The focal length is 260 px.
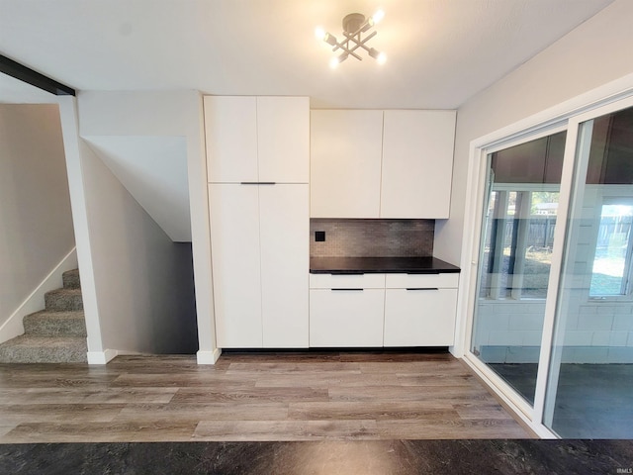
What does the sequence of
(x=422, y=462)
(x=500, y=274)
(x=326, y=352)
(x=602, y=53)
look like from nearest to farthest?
(x=422, y=462) < (x=602, y=53) < (x=500, y=274) < (x=326, y=352)

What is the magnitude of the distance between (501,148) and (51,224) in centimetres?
451

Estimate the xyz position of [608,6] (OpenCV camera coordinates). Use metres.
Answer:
(1.41, -1.12, 1.24)

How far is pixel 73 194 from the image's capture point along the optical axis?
223 cm

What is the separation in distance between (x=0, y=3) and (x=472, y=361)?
3924mm

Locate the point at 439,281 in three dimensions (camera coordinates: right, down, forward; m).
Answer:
(1.18, 0.42, 2.45)

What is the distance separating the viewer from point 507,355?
208cm

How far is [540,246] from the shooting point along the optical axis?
1782mm

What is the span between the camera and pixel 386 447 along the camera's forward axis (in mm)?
575

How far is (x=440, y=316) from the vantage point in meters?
2.50

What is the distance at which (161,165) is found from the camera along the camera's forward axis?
2.39 m

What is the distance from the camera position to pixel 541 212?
178 cm

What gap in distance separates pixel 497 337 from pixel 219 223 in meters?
2.63

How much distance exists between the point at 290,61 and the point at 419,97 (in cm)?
121

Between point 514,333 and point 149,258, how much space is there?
3.80m

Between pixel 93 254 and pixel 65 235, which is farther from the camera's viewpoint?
pixel 65 235

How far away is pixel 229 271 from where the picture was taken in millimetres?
2400

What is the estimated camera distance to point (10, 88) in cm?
200

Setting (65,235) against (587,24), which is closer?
(587,24)

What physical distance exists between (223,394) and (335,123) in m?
2.57

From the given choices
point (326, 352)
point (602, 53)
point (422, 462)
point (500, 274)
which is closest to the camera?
point (422, 462)

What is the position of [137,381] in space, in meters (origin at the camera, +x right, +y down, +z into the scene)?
(-1.51, 1.22, 2.17)

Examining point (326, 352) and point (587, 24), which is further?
point (326, 352)
